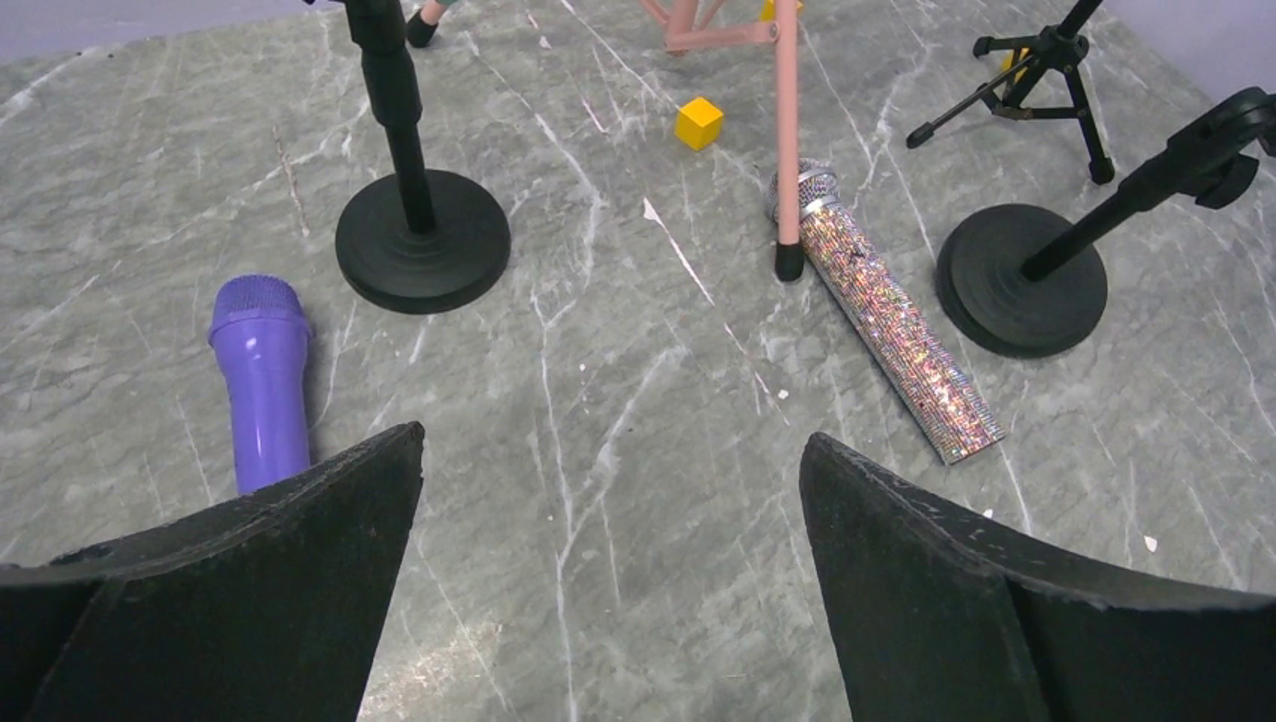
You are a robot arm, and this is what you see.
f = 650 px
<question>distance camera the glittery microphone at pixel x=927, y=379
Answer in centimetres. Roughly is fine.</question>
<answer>40 centimetres.</answer>
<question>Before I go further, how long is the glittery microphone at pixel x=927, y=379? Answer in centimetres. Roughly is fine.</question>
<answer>20 centimetres.</answer>
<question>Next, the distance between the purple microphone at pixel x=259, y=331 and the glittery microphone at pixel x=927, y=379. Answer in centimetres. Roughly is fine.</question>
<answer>38 centimetres.</answer>
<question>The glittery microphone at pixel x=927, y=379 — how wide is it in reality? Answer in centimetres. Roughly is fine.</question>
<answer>4 centimetres.</answer>
